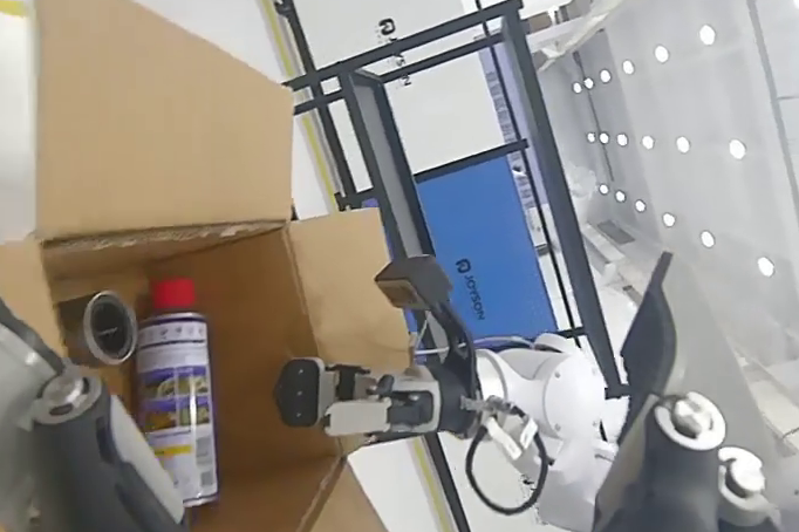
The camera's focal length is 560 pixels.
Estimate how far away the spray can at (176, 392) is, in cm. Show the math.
Real size ≈ 6.0 cm
Edge pixels: (138, 395), (212, 390)
Apparent size = √((212 − 138)² + (395 − 390)²) = 74 px
Distance from the camera = focal length × real size / apparent size = 560 × 6.0 / 74 = 45.4 cm
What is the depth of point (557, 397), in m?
0.480
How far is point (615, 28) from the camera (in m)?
6.434
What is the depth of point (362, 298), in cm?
58.7
